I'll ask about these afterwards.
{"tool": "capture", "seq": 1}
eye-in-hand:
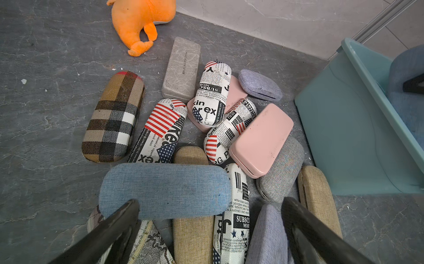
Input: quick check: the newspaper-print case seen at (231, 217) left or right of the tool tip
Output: Right, as far as I can tell.
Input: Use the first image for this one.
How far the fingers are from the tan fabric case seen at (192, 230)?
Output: Looks like 0.135 meters.
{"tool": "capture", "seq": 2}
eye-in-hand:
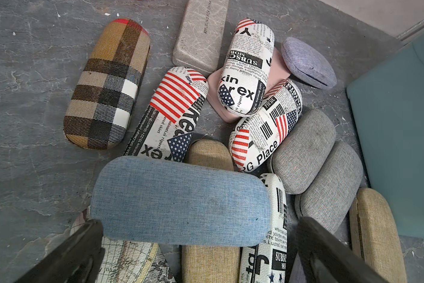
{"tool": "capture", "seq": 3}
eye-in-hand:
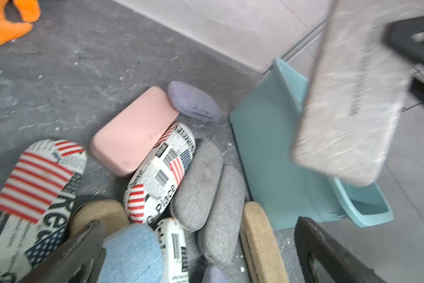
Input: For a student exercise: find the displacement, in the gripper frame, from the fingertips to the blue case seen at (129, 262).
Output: Shift 0.062 meters left, 0.095 meters down and 0.041 meters forward.
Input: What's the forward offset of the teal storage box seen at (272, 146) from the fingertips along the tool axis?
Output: Around 0.265 meters forward.
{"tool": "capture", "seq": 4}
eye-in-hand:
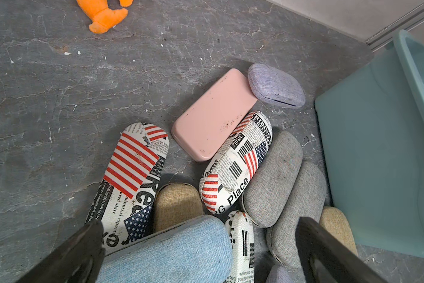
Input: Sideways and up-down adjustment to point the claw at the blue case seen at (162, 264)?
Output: Adjust 0.033 meters left and 0.094 meters down.
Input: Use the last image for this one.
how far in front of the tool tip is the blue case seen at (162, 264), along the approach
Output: About 0.039 meters, forward only.
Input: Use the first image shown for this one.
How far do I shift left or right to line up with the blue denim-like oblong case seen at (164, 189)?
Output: Approximately 0.055 meters left.
